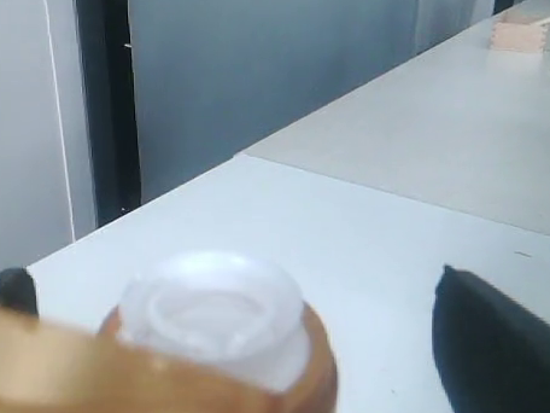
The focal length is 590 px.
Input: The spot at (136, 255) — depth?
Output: 0.550 m
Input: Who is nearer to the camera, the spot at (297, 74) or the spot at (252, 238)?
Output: the spot at (252, 238)
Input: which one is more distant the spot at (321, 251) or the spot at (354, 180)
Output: the spot at (354, 180)
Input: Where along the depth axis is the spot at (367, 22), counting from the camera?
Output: 1.753 m
